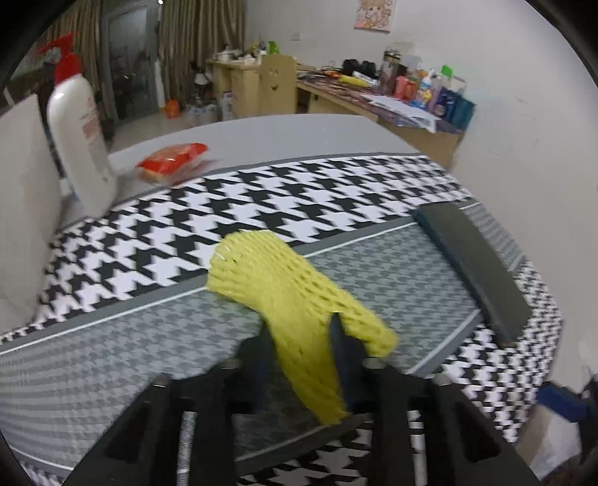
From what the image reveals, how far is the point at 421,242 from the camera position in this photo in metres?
0.189

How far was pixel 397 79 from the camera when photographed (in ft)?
2.250

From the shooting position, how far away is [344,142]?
0.980ft

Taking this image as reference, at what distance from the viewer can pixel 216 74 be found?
68.28 inches

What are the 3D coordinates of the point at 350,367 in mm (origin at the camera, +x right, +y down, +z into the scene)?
(19, 40, 78)

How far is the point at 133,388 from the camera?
91mm

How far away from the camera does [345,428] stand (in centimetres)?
9.7

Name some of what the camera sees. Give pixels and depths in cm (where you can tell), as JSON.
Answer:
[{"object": "white pump bottle", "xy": [79, 131]}, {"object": "houndstooth tablecloth", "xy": [336, 194], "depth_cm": 21.3}, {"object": "red packet", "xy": [172, 161], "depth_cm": 18.6}, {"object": "yellow foam net sleeve", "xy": [284, 284]}, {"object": "white box", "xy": [22, 209]}]

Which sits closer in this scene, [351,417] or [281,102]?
[351,417]

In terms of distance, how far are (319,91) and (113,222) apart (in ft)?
2.359

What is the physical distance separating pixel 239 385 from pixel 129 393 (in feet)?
0.284

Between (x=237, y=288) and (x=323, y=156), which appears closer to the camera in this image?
(x=237, y=288)

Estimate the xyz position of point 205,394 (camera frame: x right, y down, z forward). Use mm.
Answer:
(-31, 44, 61)

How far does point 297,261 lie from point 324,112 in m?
0.731

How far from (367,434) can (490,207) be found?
103.5 centimetres

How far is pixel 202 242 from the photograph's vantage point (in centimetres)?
16.0

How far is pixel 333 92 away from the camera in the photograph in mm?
565

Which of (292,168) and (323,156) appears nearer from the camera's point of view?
(292,168)
